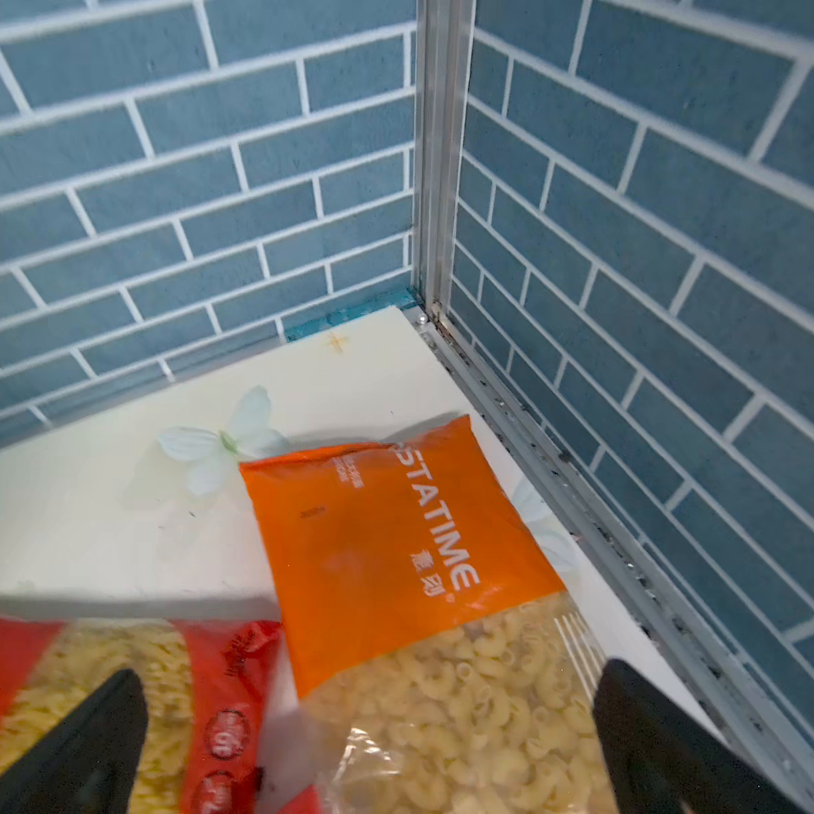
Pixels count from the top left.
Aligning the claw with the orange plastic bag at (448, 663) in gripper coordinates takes 4.8cm right and 12.7cm down.
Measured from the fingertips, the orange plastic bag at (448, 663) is 17.1cm away.
